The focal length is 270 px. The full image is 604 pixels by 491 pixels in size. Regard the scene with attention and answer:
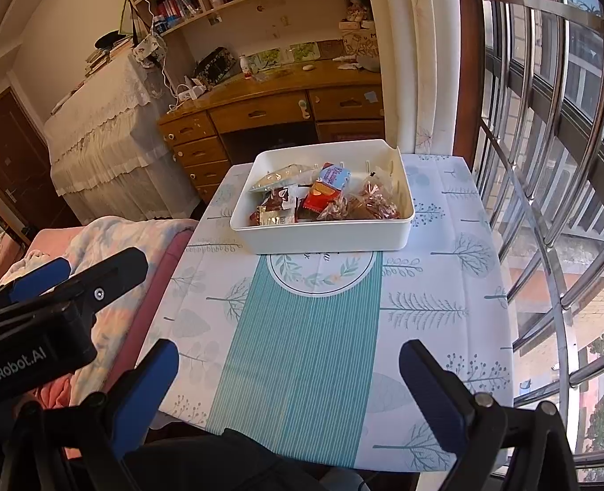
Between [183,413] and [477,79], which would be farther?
[477,79]

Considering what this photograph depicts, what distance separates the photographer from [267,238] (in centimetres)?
46.4

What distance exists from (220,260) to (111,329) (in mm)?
454

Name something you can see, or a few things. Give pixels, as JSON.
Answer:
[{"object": "snacks", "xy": [323, 202]}]

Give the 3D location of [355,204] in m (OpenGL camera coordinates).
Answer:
(0.092, 0.070, -0.457)

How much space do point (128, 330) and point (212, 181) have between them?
3.439 feet

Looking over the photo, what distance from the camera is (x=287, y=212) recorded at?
1.540 feet

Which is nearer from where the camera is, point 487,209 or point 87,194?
point 487,209

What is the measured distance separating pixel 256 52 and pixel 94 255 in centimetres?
136.7

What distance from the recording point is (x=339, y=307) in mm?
416

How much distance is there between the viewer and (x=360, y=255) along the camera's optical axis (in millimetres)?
468

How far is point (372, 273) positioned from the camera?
0.440 m

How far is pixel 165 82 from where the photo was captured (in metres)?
1.212

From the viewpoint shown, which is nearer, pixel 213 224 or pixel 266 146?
pixel 213 224

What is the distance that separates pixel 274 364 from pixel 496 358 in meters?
0.340

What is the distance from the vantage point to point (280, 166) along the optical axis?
62.1 cm

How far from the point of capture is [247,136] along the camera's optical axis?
1.432m

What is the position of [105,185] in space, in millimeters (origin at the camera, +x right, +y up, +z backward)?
(-1356, 448, -1491)
